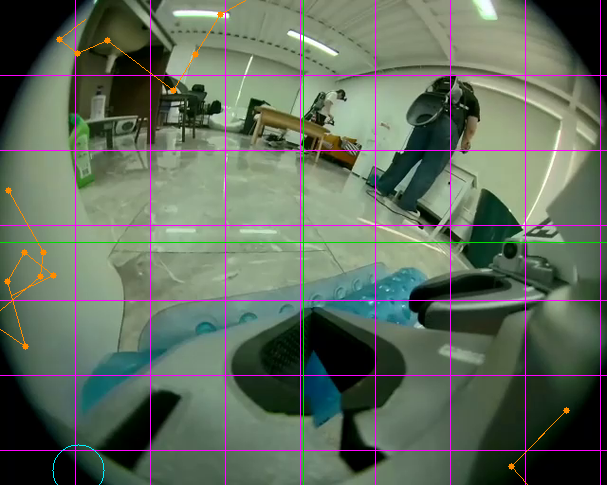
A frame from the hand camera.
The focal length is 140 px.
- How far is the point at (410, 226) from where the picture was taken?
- 79.8 centimeters.
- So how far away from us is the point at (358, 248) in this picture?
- 36.2 centimeters.
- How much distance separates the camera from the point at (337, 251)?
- 31.6 centimeters.
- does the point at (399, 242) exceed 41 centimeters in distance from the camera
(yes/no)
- Yes.
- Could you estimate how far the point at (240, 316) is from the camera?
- 14.2 centimeters.
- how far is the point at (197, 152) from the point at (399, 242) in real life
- 112.9 centimeters.
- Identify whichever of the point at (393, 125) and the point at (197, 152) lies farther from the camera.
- The point at (393, 125).
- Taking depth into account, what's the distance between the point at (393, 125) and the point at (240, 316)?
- 336.0 centimeters.
